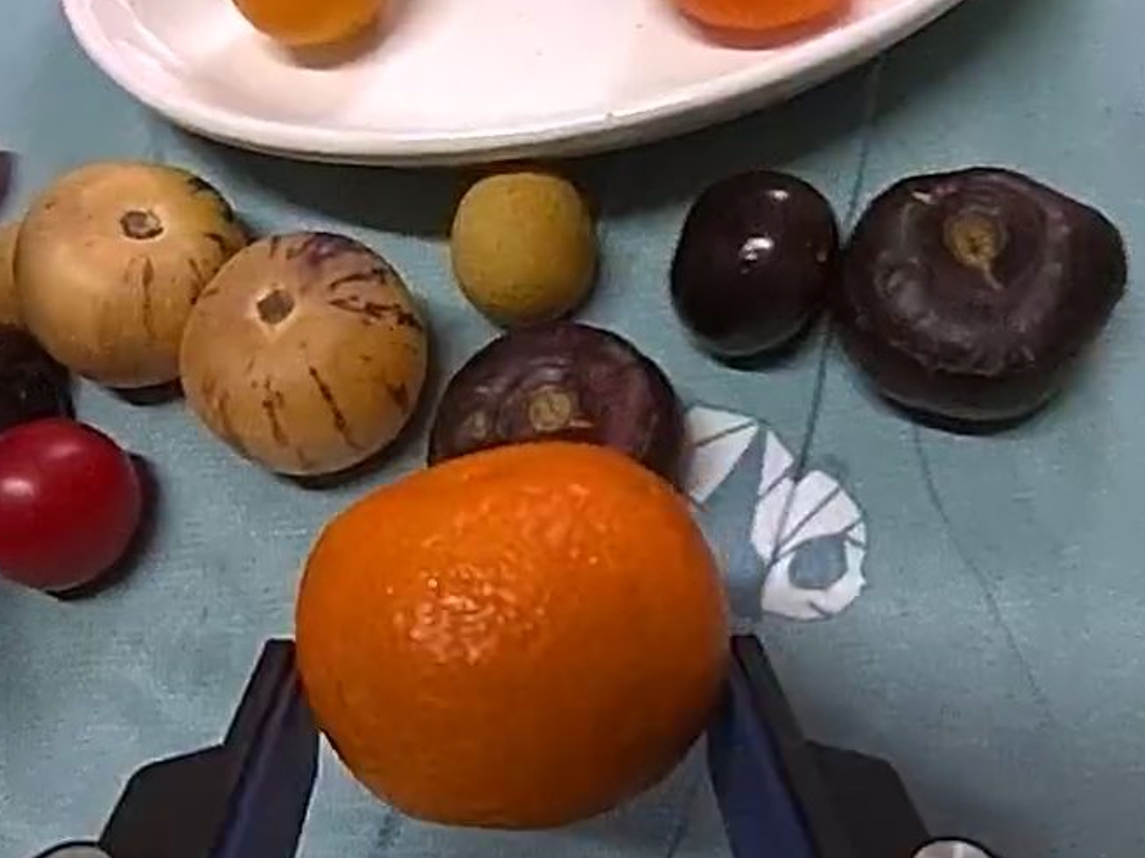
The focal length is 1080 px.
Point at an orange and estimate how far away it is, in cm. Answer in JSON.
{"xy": [509, 629], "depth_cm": 9.8}
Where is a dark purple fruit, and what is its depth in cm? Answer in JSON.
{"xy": [556, 378], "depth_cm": 16.6}
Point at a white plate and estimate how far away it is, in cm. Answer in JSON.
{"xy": [528, 30], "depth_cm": 21.9}
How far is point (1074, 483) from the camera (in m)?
0.157
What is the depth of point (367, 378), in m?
0.168
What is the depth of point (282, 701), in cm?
10.5
